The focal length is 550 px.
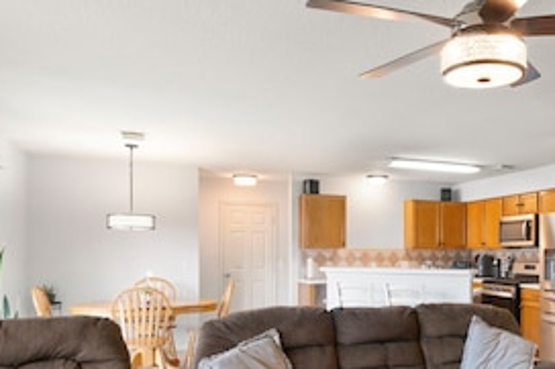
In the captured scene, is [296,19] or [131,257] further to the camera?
[131,257]

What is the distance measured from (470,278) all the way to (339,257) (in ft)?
9.50

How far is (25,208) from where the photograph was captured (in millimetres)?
7010

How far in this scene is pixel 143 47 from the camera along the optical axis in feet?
11.1

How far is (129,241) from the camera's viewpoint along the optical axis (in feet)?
23.9

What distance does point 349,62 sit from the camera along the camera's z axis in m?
3.30

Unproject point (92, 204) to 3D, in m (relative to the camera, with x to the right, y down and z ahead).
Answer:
(-2.08, 0.30, 7.28)

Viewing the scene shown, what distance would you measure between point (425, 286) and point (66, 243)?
4.23 meters

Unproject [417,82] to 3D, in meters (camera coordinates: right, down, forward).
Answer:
(0.94, -0.67, 3.60)

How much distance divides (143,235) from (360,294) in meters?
2.78

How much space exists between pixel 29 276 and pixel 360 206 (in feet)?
13.7

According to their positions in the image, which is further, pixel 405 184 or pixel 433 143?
pixel 405 184

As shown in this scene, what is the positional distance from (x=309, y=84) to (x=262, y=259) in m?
4.78

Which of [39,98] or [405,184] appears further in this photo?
[405,184]

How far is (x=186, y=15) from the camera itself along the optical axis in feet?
9.42

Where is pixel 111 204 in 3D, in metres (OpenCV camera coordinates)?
(-1.90, 0.30, 7.32)

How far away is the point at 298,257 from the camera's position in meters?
8.02

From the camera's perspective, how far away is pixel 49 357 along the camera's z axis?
2.94m

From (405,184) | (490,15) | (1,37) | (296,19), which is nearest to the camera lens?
(490,15)

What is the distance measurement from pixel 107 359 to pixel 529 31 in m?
2.49

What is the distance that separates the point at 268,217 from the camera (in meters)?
8.35

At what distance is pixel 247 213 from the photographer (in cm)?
830

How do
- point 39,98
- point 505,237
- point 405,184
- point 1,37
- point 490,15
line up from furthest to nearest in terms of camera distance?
point 405,184 > point 505,237 > point 39,98 > point 1,37 > point 490,15
